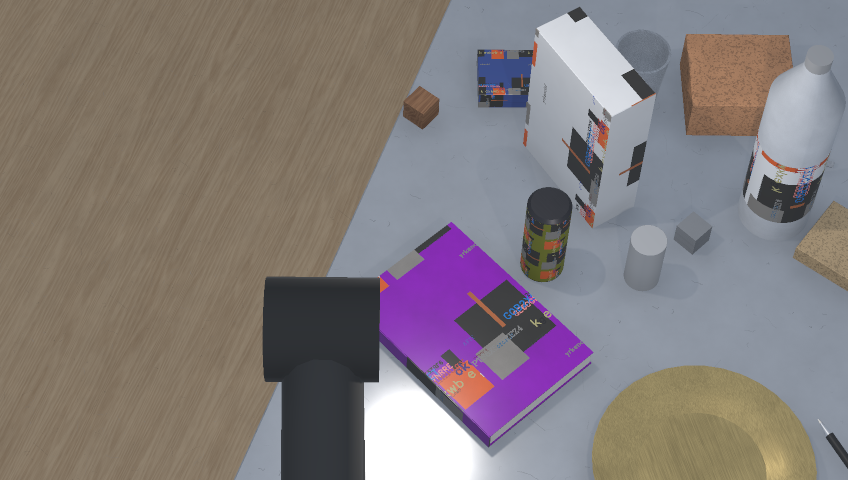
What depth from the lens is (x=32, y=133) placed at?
3.636 m

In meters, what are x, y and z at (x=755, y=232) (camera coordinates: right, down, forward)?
(0.409, -0.009, 2.443)

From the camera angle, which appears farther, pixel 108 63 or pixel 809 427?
pixel 108 63

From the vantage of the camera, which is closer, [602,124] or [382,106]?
[602,124]

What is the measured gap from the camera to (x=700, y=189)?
248.3 cm

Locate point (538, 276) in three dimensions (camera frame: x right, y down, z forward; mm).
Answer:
(138, 44, 2388)

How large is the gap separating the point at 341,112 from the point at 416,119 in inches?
46.17

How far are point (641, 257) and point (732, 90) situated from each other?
0.288 meters

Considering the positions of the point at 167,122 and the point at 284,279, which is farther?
the point at 167,122

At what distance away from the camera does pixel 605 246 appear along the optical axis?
2.433 metres

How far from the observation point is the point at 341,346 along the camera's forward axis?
57.21 inches

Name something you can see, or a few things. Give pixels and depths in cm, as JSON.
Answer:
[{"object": "block", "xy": [692, 232], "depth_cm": 241.0}, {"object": "box", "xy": [503, 78], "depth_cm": 253.7}]

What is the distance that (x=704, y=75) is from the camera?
2.501 meters

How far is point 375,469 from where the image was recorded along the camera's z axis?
2260mm

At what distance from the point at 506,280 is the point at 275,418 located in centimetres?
32.3

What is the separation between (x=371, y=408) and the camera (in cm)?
230.3

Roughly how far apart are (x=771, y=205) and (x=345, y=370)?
104.9cm

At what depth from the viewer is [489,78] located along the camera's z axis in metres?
2.536
